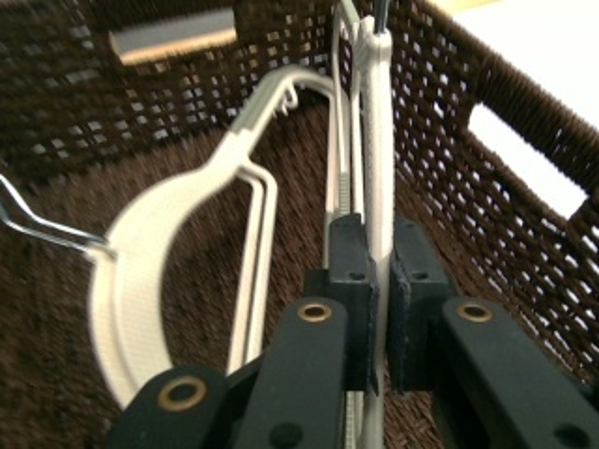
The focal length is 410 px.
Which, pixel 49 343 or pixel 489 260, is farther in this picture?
pixel 489 260

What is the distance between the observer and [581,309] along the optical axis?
0.204m

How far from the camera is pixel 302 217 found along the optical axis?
0.284 meters

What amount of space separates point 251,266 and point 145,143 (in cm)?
13.1

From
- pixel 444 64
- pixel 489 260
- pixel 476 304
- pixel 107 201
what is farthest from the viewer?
pixel 107 201

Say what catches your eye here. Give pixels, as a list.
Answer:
- white hanger [377, 141]

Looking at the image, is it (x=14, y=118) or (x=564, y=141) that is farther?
(x=14, y=118)

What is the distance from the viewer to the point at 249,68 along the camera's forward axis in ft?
1.012

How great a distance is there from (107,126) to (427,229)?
23.3 centimetres

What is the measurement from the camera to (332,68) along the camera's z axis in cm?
33.6

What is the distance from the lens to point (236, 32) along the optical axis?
0.284m

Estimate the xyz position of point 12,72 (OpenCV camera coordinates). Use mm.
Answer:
(-160, -86, 239)

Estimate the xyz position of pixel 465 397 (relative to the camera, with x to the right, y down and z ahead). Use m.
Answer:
(0.029, 0.030, 0.068)

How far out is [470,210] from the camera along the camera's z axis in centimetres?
25.5

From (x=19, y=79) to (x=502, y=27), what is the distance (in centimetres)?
46.0

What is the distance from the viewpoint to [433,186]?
284 mm

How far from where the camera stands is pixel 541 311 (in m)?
0.230

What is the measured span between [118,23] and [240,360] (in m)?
0.207
